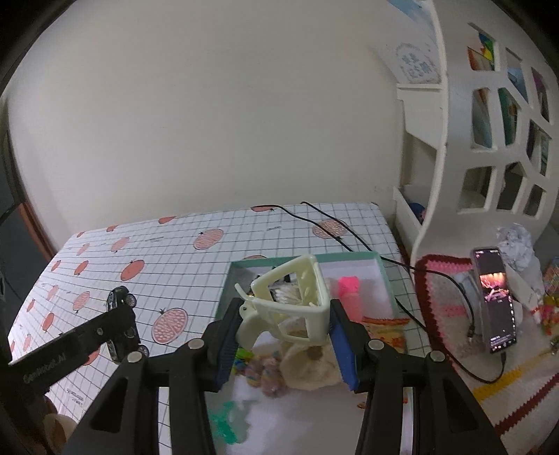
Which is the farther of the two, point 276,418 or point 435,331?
point 435,331

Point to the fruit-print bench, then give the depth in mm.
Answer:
(182, 259), 408 mm

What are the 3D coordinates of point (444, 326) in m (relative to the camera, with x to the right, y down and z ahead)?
(0.231, 0.115, 0.229)

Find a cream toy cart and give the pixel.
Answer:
[297,298]

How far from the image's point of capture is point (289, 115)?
0.433 meters

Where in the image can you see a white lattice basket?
(489, 147)

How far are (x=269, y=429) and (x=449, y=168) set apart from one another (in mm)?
365

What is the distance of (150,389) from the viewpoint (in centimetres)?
5.3

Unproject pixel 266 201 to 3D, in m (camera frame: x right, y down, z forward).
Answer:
(-0.048, -0.124, 0.586)

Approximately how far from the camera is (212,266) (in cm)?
38.1

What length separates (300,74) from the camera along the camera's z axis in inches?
14.31

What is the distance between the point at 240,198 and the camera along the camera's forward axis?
1.921 ft

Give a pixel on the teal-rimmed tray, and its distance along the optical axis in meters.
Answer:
(384, 277), 0.270 meters

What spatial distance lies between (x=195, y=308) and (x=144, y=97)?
57.3 cm

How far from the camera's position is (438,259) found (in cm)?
28.6

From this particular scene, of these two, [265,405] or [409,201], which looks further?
[409,201]

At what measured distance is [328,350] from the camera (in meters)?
0.198

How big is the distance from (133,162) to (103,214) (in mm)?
340

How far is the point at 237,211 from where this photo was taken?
51.7cm

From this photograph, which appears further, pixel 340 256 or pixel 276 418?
pixel 340 256

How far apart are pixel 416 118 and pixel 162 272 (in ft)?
1.972
